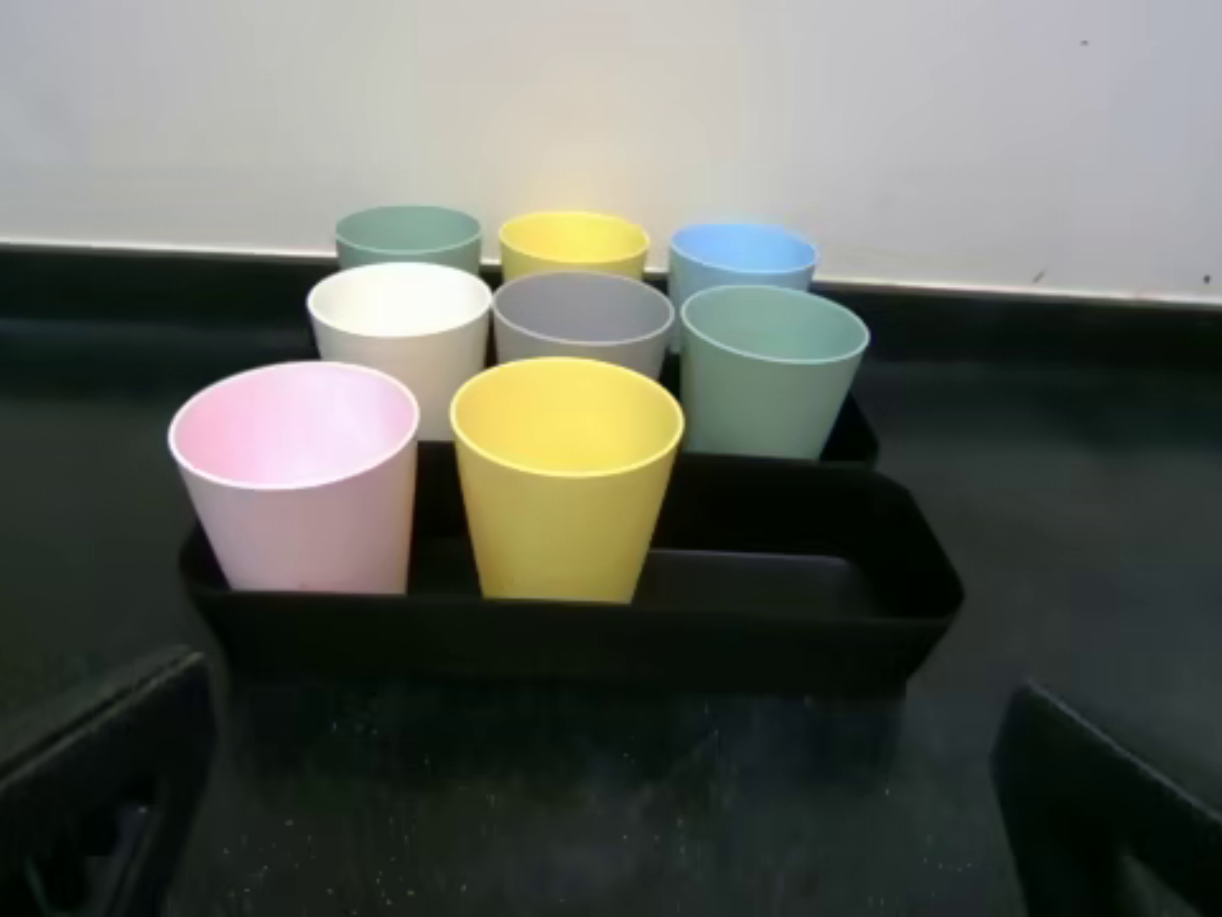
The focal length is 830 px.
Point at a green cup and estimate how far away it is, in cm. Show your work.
Pixel: (372, 227)
Edge pixels: (337, 236), (479, 239)
Size in pixels = √((479 − 337)² + (239 − 236)²) = 142 px
Actual size ≈ 7.9 cm
Distance from the camera = focal length × actual size ÷ size in pixels = 830 × 7.9 ÷ 142 = 46.2 cm
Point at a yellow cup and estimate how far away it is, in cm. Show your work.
Pixel: (566, 424)
Edge pixels: (562, 596), (569, 359)
Size in pixels = √((569 − 562)² + (596 − 359)²) = 237 px
Actual size ≈ 8.9 cm
Distance from the camera = focal length × actual size ÷ size in pixels = 830 × 8.9 ÷ 237 = 31.2 cm
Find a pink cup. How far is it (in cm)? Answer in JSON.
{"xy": [294, 434], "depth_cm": 30.5}
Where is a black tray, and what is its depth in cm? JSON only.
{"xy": [798, 589], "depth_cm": 34.3}
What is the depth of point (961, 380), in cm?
53.0
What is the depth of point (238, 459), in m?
0.29
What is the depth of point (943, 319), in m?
0.52
